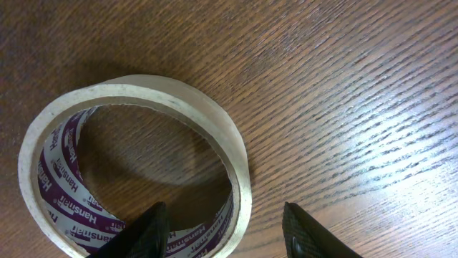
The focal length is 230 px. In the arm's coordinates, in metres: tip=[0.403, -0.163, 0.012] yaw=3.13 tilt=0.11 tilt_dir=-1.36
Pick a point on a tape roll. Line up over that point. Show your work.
Tape roll: at (75, 222)
Where the gripper would land: (226, 213)
Error right in the picture ≈ -0.069 m
Error up in the picture ≈ -0.011 m
Picture right, in the arm's axes = (cos(yaw), sin(yaw)) = (cos(3.13), sin(3.13)) = (-1.000, 0.012)
Picture up, in the arm's axes = (-sin(yaw), cos(yaw)) = (-0.012, -1.000)
Move = error right × picture right + error up × picture up = -0.069 × (-1.000, 0.012) + (-0.011) × (-0.012, -1.000) = (0.069, 0.010) m
New position = tip + move = (0.403, -0.163) + (0.069, 0.010) = (0.472, -0.153) m
Distance to move = √(0.069² + 0.010²) = 0.070 m
Lined up to begin with (within 0.02 m)? 0.070 ≥ 0.02, so no
